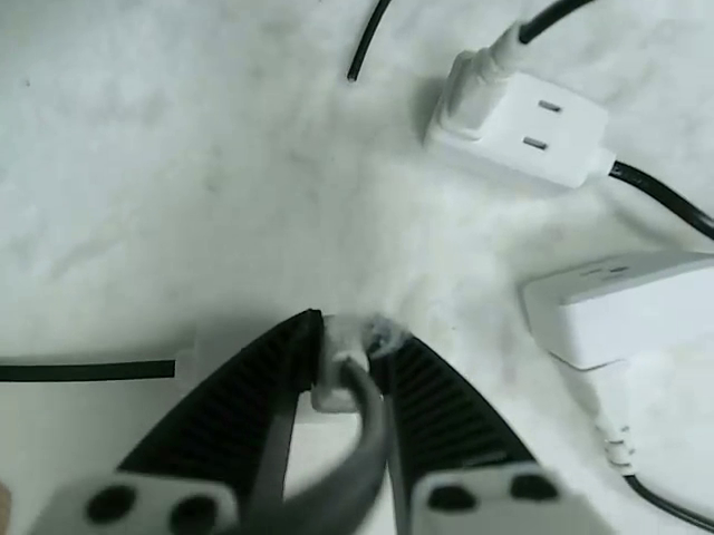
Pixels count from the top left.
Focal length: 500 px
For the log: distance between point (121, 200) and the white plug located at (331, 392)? The distance is about 9.4 cm.
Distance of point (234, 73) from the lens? 16.4 cm from the camera.
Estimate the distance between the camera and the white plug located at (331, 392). Depth: 12.2 cm.
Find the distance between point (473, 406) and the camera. About 10.0 cm.
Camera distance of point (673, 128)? Close to 16.1 cm.
